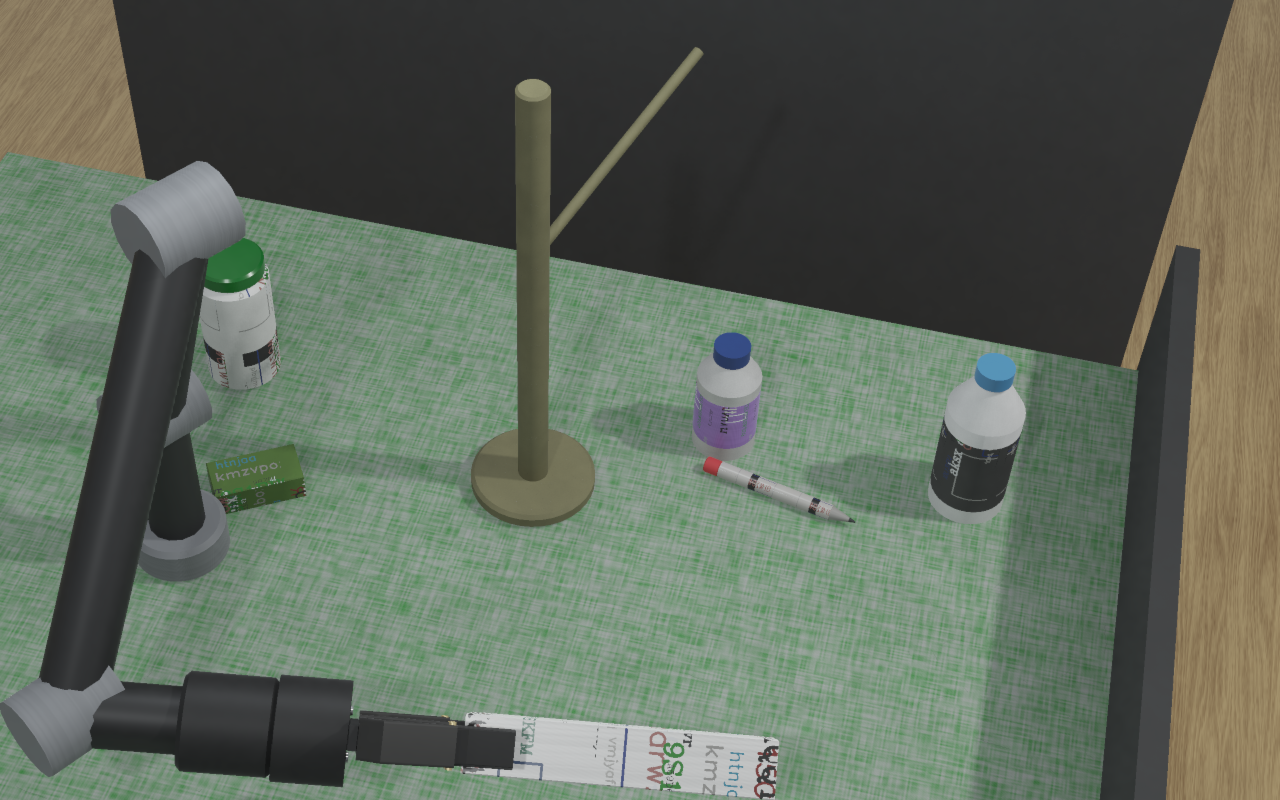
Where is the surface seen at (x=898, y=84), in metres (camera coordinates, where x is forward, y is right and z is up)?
(1.892, 0.250, 0.305)

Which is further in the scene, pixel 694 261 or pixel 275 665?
pixel 694 261

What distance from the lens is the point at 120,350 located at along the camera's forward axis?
1209mm

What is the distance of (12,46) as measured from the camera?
3.394 metres

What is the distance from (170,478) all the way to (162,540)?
0.240 feet

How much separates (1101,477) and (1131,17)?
442 mm

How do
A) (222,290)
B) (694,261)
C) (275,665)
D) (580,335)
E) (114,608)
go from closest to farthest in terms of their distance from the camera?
(114,608) → (275,665) → (222,290) → (580,335) → (694,261)

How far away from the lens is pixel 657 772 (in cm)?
125.1

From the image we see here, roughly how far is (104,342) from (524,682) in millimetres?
514

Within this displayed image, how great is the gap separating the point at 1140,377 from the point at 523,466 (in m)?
0.547

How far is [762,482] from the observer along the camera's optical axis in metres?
1.599

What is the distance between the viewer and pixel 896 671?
1489mm

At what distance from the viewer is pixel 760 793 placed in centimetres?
125.0

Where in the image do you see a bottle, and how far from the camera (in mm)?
[727, 399], 1578 mm

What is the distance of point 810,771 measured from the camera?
56.08 inches

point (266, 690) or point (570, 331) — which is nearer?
point (266, 690)

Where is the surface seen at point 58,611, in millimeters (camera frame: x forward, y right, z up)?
(1213, -361, -131)

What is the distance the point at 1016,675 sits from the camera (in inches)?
58.71
